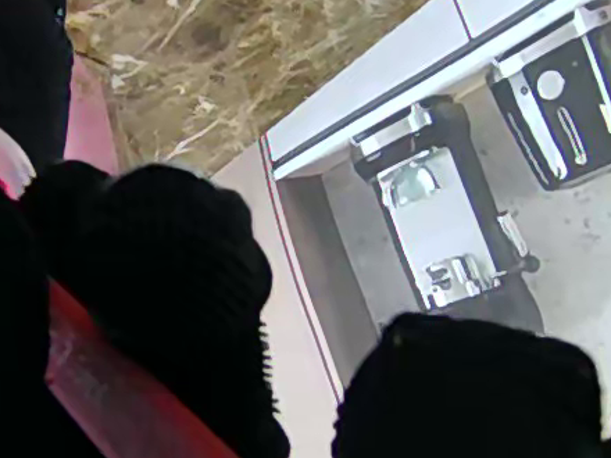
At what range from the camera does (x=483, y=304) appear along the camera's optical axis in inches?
26.25

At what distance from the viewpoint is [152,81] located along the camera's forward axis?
0.537 metres

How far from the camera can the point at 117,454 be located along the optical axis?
7.4 centimetres

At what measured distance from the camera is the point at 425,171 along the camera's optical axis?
0.697m

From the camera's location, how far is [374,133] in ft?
2.406

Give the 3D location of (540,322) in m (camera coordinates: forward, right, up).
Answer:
(0.629, 0.180, -0.074)

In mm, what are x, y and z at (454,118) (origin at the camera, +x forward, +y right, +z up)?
(665, 120, 91)

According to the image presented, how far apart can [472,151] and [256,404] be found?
591 mm

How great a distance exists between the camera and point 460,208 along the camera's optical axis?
2.211ft

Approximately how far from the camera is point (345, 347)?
785 mm

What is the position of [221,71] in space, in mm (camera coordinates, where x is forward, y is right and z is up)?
(562, -64, 116)

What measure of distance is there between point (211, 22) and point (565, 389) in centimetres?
45.2

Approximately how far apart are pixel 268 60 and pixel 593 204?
0.254 m

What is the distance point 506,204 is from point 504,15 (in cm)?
14.4

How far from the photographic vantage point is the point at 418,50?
2.191ft

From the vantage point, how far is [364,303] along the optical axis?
2.531ft
